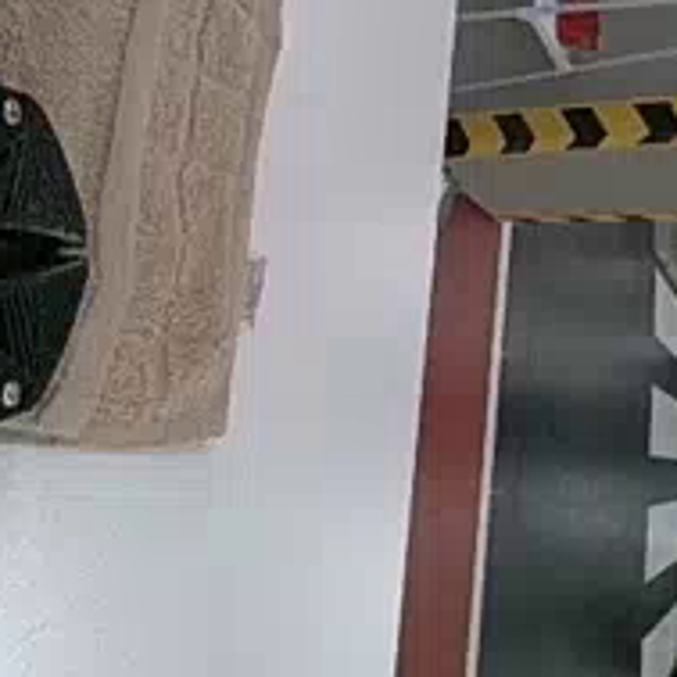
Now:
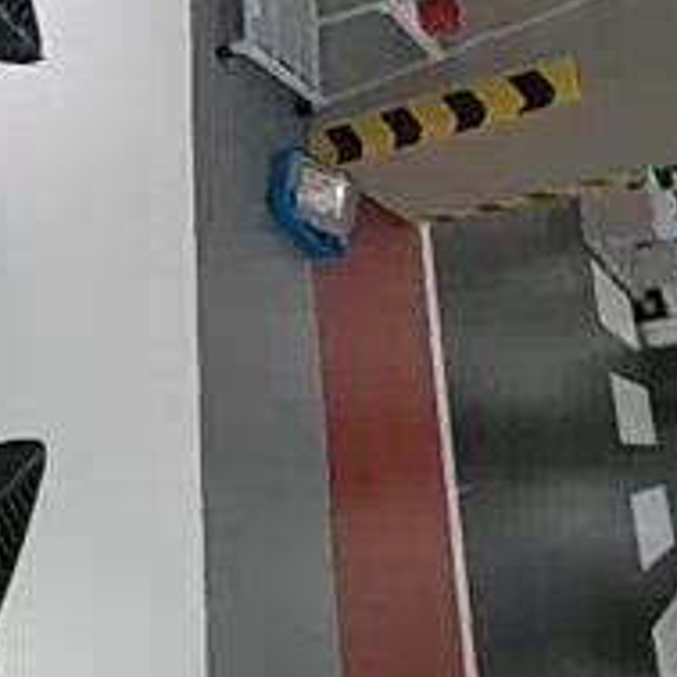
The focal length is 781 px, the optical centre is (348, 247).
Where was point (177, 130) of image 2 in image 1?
[417, 311]
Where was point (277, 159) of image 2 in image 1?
hidden
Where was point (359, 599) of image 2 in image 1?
hidden
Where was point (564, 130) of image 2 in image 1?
out of view
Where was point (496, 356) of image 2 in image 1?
[549, 358]
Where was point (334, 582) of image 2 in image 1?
hidden
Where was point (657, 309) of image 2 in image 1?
out of view
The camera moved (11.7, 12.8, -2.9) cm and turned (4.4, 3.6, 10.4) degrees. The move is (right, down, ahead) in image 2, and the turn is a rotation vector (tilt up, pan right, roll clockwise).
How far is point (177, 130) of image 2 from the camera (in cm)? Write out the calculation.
In image 1: (417, 311)
Lens distortion: small
With the camera's turn undone = (417, 311) rotated by (-4.4, -3.6, -10.4) degrees = (384, 362)
Parallax in y = 362 - 130 = 232 px
Pixels from centre = 362 - 247 = 115 px
Depth = (focal length * move down - pixels from centre * move ahead) / parallax = (781 * 12.8 - 115 * (-2.9)) / 232 = (9996.8 - (-333.5)) / 232 = 10330.3 / 232 = 44.5 cm
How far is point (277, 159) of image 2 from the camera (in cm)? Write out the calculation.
In image 1: hidden, so can't triangulate
Depth by eye ≈ 214.3 cm
